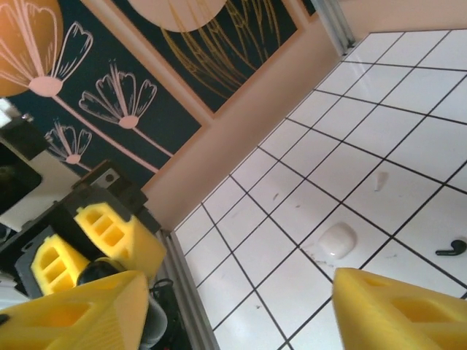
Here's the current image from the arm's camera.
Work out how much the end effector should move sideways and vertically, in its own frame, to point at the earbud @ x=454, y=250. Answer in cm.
Right by 25.4 cm, down by 15.0 cm.
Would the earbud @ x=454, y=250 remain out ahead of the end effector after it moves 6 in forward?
Yes.
